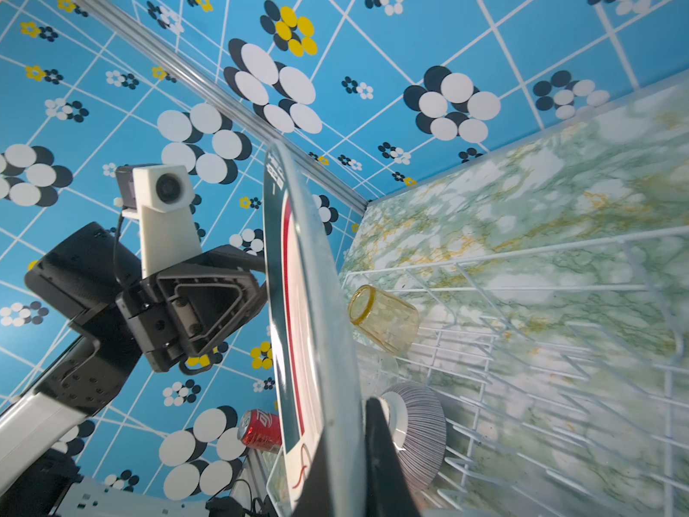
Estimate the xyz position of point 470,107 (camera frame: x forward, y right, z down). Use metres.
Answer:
(0.517, 0.230, -0.258)

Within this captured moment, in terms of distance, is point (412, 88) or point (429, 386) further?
point (412, 88)

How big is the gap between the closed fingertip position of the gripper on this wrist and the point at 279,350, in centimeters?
6.1

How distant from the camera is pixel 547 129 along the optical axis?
0.472 metres

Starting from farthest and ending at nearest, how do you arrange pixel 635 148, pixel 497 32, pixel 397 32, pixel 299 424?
pixel 397 32 > pixel 497 32 > pixel 635 148 > pixel 299 424

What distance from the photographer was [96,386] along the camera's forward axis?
0.287 metres

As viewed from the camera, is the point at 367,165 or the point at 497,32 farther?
the point at 367,165

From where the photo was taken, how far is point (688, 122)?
11.54 inches

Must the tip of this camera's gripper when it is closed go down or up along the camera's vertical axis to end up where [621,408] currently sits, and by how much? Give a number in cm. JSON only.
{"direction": "down", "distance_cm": 7.2}

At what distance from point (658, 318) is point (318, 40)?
0.612m

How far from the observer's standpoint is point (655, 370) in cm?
23.7

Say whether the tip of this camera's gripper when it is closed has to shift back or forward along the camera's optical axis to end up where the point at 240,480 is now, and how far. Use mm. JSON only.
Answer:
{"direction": "back", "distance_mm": 33}

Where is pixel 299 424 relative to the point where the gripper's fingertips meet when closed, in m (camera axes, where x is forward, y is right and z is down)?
(0.019, -0.018, 0.013)

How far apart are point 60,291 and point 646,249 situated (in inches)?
21.34

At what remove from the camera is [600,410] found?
0.254 m

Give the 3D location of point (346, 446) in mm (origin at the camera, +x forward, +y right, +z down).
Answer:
(68, 1, 41)

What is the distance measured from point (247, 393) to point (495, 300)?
701mm

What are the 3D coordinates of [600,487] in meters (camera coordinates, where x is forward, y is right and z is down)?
(0.234, 0.208, 0.175)

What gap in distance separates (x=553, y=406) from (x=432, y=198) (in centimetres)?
43.4

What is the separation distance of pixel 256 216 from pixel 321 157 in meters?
0.255

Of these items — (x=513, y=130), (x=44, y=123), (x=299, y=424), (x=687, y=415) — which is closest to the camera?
(x=299, y=424)

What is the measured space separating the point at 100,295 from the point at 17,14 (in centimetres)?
81.0

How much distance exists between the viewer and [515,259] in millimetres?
394

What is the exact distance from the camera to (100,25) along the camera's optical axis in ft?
2.267

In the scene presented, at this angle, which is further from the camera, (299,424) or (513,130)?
(513,130)

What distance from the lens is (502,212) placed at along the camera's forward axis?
1.482ft

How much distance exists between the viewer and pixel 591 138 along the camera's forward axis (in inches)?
14.93
